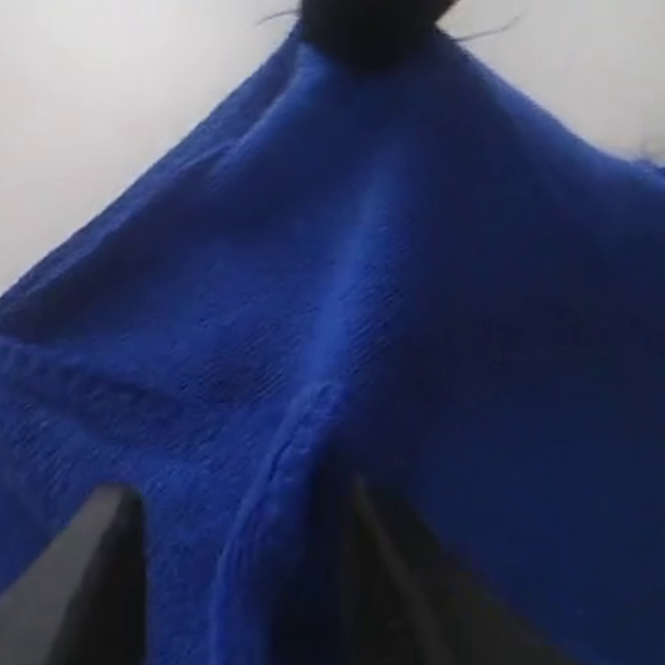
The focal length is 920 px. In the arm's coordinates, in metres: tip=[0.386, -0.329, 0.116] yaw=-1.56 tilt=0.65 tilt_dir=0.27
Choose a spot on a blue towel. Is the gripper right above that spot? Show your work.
Blue towel: pixel (559, 341)
Where the gripper would land: (320, 554)
Offset right in the picture ≈ 0.054 m
Offset up in the picture ≈ 0.044 m
Picture right, in the arm's axes = (cos(yaw), sin(yaw)) = (cos(-1.56), sin(-1.56)) = (0.011, -1.000)
Picture up, in the arm's axes = (-sin(yaw), cos(yaw)) = (1.000, 0.011)
Move = offset right · picture right + offset up · picture up = 0.054 · (0.011, -1.000) + 0.044 · (1.000, 0.011) = (0.045, -0.054) m
Goal = tip + move = (0.386, -0.329) + (0.045, -0.054) = (0.431, -0.383) m
Length of the move = √(0.045² + (-0.054)²) = 0.070 m
Lined up (within 0.02 m)? 0.070 ≥ 0.02, so no
